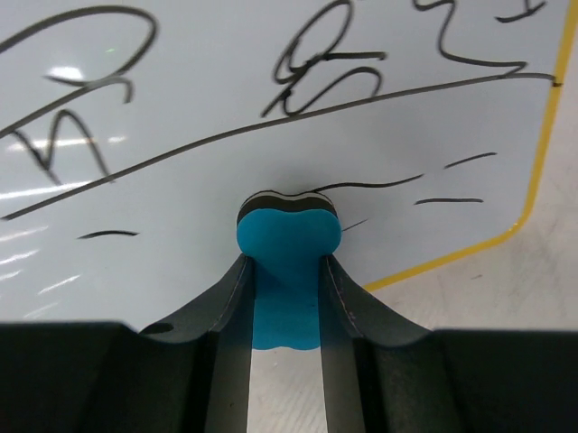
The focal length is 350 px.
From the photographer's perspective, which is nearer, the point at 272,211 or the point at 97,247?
the point at 272,211

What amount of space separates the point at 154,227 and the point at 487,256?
0.190 metres

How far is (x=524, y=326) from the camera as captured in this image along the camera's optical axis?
0.654 feet

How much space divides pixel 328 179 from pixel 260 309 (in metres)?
0.068

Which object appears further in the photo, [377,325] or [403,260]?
[403,260]

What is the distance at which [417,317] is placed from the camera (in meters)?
0.212

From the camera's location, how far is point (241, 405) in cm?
9.6

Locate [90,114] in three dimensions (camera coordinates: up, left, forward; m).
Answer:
(0.044, 0.082, 0.144)

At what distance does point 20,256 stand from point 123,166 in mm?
66

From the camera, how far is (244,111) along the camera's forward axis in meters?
0.149

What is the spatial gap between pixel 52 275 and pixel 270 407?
145 mm

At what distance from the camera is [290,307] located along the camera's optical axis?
14.9cm

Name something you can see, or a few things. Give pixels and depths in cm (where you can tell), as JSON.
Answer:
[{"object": "eraser", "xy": [288, 243], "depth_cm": 13.9}, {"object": "scribbled whiteboard", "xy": [271, 99]}]

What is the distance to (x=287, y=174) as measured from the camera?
0.533 feet

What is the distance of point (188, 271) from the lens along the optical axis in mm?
177

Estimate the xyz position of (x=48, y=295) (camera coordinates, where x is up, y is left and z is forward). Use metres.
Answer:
(-0.036, 0.118, 0.170)

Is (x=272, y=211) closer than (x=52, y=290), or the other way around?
(x=272, y=211)

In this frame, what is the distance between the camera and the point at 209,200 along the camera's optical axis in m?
0.166
